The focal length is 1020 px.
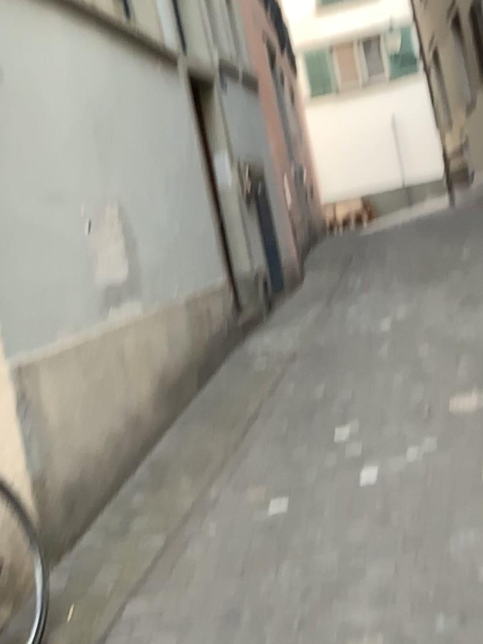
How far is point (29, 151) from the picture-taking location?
15.5 ft

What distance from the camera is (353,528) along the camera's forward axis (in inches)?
157

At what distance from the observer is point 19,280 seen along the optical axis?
4.40 metres

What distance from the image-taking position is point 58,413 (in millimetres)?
4587

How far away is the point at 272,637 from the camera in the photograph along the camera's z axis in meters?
3.23

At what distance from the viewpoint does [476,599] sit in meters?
3.19

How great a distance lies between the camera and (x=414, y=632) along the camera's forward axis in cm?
307

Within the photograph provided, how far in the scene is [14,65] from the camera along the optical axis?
185 inches

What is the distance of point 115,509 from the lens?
4815mm
